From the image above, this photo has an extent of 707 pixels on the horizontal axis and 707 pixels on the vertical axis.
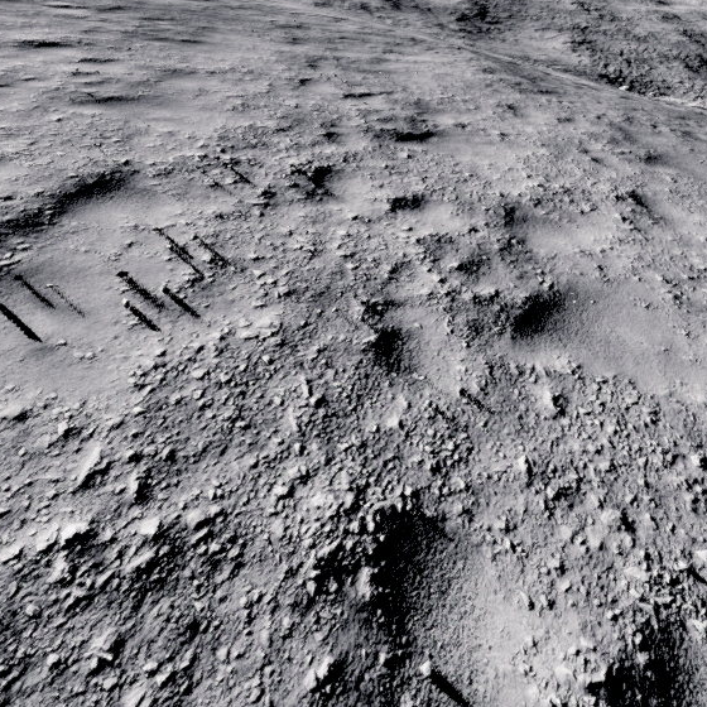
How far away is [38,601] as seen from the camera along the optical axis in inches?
57.3

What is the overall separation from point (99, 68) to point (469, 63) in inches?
383

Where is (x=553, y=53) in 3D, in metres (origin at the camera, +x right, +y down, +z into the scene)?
(30.66, -45.91, 63.69)

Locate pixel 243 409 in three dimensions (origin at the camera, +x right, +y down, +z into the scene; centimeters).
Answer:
(-60, 31, 217)

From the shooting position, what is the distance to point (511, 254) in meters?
3.85

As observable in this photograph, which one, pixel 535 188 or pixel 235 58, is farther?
pixel 235 58

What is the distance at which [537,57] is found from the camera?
2347 inches

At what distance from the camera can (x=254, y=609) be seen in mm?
1540

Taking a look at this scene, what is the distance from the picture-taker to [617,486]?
2.16 meters

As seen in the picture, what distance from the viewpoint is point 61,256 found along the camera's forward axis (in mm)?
2876

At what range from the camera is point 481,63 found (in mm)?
11944

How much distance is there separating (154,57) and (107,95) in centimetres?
239

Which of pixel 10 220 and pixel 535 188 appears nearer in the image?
pixel 10 220

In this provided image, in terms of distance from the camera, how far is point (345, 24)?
14.0 meters

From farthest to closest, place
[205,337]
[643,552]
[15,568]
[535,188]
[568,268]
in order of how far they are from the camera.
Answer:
[535,188]
[568,268]
[205,337]
[643,552]
[15,568]

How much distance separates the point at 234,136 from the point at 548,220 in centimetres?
383

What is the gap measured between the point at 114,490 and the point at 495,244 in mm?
3671

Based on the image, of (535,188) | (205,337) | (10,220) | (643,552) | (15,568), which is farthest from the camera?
(535,188)

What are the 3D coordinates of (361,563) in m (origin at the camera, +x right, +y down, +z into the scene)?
(0.03, 0.91, 1.71)

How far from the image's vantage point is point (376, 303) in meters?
3.00

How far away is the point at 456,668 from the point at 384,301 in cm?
221

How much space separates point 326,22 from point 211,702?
17.3 meters

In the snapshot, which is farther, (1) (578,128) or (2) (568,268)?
(1) (578,128)
